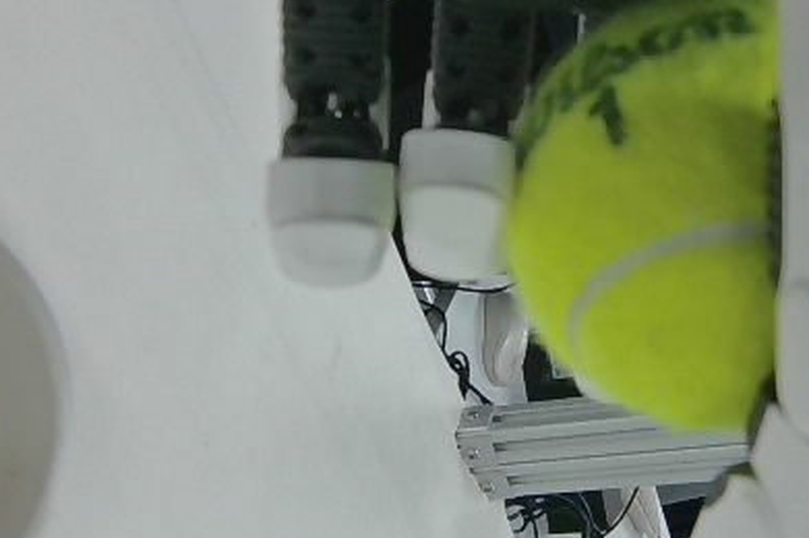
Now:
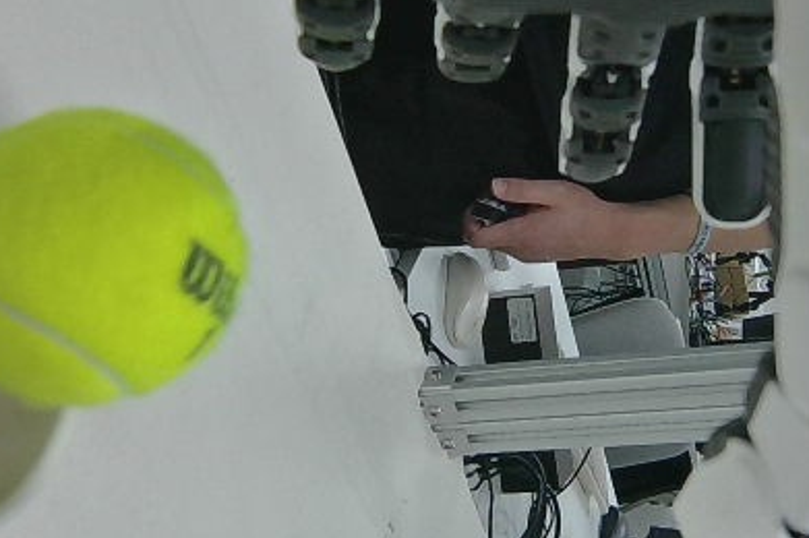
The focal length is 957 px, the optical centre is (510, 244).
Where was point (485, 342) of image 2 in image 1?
[526, 379]
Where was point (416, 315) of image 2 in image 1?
[453, 354]
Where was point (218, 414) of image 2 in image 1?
[244, 464]
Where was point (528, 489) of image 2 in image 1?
[576, 529]
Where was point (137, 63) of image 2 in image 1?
[153, 109]
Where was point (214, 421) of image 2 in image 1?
[240, 471]
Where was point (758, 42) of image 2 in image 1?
hidden
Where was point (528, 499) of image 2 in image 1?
out of view
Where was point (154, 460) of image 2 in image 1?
[177, 514]
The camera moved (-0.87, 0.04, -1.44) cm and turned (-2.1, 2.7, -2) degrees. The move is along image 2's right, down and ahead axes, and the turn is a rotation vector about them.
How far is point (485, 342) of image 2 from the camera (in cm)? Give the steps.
Same point in image 1: (526, 379)
Lens distortion: small
Corrected for the turn = (526, 379) rotated by (2.1, -2.7, 2) degrees = (477, 343)
Parallax in x = 477 - 485 = -8 px, too small to triangulate
Estimated depth ≈ 110.1 cm
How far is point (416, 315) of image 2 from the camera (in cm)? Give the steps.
Same point in image 1: (453, 354)
Lens distortion: small
Corrected for the turn = (453, 354) rotated by (2.1, -2.7, 2) degrees = (405, 316)
Parallax in x = 405 - 416 = -11 px
Pixels from centre = 405 - 510 = -105 px
Depth = (focal length · move right - pixels from centre · move ahead) / parallax = (957 · (-0.87) - (-105) · (-1.44)) / (-11) = (-832.59 - 151.2) / (-11) = -983.79 / (-11) = 89.4 cm
